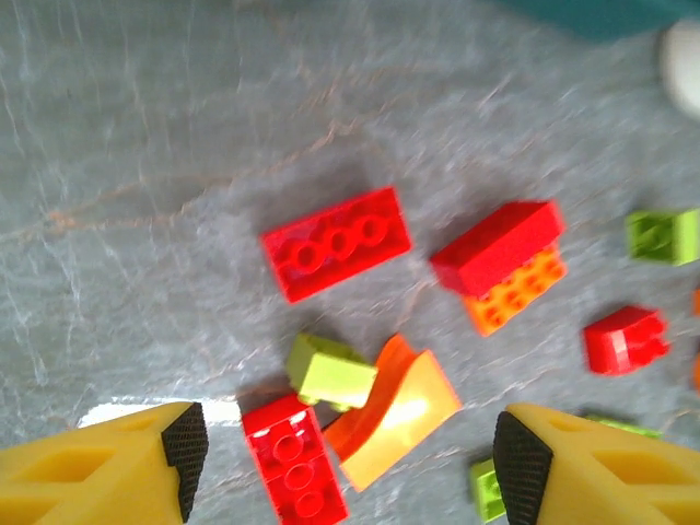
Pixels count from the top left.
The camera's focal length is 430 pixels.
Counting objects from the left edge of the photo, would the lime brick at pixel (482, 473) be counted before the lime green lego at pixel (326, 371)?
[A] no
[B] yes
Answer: A
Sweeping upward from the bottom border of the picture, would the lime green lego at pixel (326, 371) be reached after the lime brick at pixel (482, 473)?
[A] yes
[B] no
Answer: A
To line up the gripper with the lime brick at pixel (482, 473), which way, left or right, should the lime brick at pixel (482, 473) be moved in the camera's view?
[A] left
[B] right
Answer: A
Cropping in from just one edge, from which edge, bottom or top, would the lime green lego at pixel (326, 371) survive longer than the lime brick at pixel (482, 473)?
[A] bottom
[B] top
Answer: A
